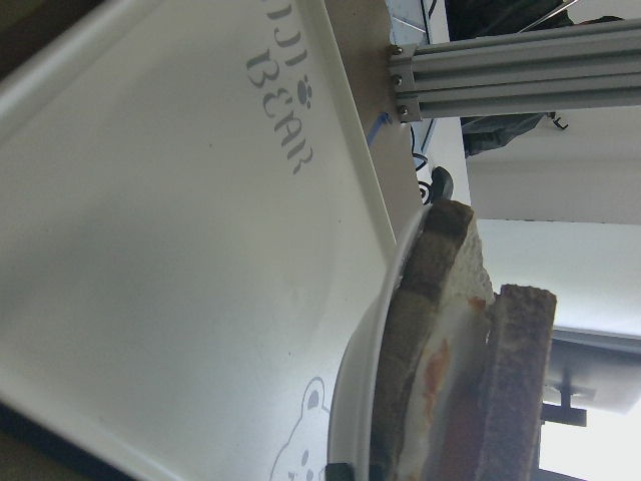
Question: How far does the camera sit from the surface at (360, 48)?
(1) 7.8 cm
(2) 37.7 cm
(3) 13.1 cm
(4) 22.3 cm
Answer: (2) 37.7 cm

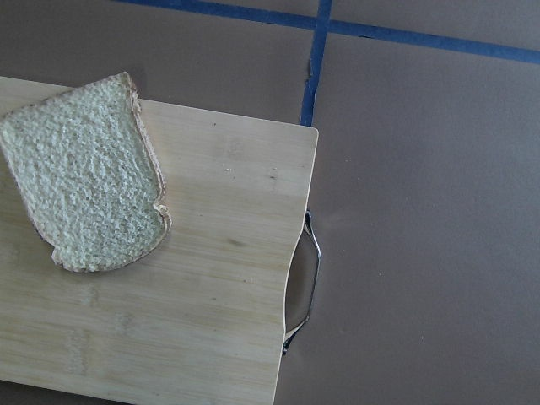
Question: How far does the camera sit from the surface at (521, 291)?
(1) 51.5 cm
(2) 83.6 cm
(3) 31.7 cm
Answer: (3) 31.7 cm

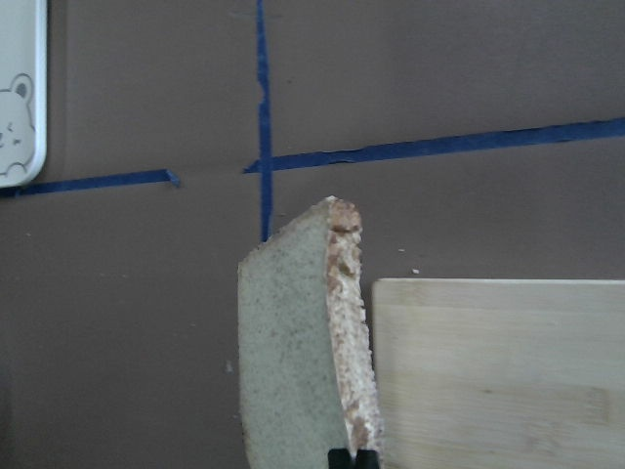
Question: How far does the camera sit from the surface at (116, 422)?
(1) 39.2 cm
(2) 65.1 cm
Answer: (1) 39.2 cm

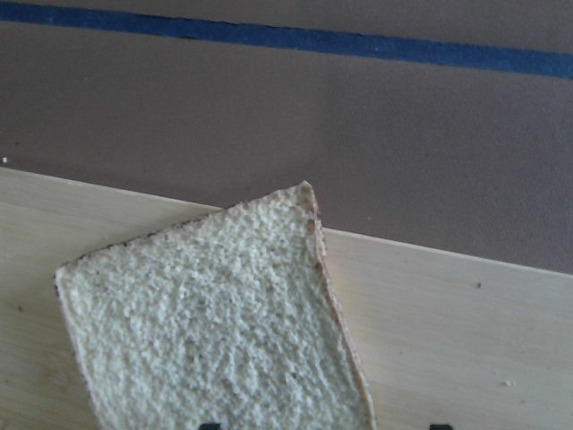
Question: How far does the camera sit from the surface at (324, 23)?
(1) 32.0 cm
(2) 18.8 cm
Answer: (2) 18.8 cm

